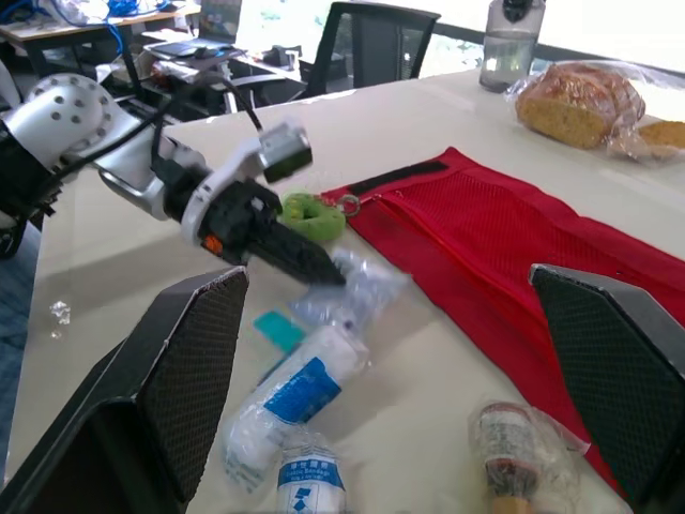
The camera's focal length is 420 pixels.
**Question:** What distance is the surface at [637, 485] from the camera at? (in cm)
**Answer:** 6.5 cm.

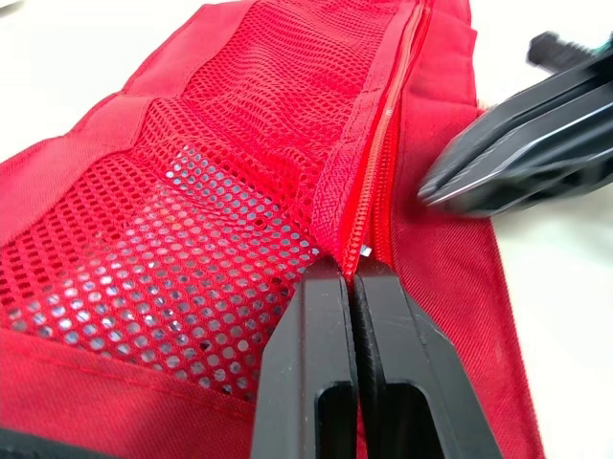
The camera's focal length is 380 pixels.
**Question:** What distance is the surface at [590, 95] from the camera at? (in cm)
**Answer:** 11.1 cm.

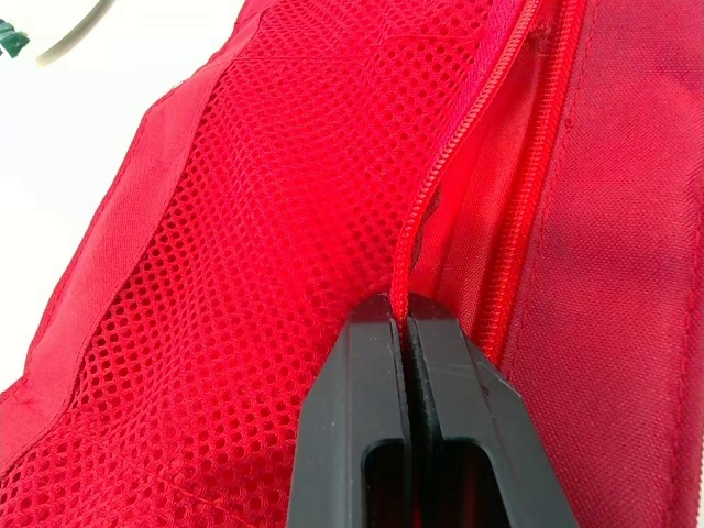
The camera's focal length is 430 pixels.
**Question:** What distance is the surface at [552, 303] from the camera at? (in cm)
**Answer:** 9.4 cm.

